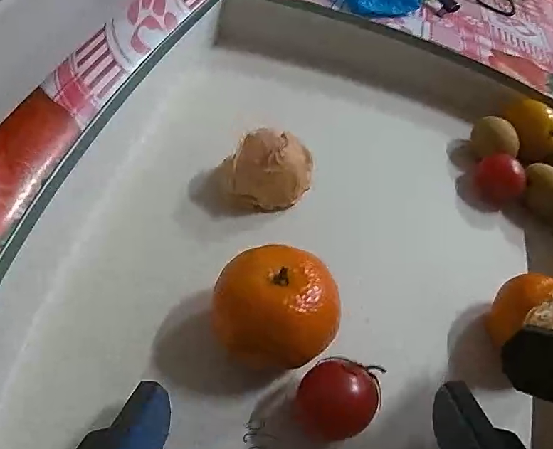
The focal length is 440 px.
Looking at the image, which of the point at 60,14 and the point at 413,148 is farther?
the point at 60,14

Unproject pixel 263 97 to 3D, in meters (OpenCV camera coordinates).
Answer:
(-0.007, -0.063, 0.213)

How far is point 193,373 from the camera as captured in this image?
0.128 meters

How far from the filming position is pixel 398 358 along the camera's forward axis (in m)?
0.139

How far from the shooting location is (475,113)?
0.229m

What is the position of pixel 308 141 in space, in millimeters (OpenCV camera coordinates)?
(14, -38, 197)

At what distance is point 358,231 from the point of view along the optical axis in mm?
170

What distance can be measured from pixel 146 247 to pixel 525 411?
0.153 meters

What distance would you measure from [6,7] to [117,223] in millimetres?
1685

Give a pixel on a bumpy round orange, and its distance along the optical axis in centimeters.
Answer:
[277, 306], 11.1 centimeters

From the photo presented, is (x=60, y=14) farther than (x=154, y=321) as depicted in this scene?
Yes

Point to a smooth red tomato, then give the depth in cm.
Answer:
[338, 398], 10.8 cm

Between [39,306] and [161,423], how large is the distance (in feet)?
0.208

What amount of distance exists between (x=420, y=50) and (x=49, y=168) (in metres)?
0.193

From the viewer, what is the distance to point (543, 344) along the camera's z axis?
91mm

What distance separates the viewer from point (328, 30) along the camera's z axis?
22.4cm

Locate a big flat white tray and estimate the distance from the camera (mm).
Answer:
[369,103], 222 mm

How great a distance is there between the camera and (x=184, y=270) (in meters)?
0.149

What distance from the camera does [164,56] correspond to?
0.587 feet

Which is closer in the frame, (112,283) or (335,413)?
(335,413)
